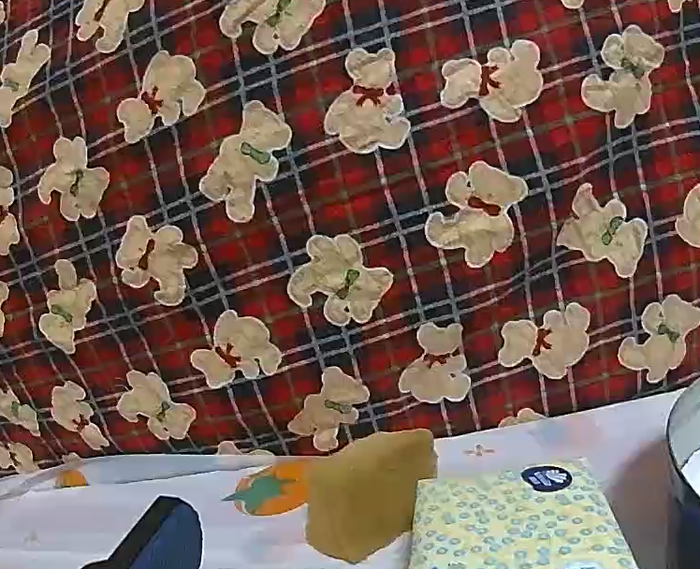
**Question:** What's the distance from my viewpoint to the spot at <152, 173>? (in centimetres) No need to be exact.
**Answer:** Approx. 42 centimeters.

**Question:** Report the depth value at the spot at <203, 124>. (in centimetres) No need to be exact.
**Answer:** Approx. 41 centimeters.

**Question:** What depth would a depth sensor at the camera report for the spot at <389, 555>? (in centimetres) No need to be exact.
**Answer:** Approx. 31 centimeters.

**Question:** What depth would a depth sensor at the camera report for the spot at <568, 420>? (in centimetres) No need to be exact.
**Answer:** Approx. 43 centimeters.

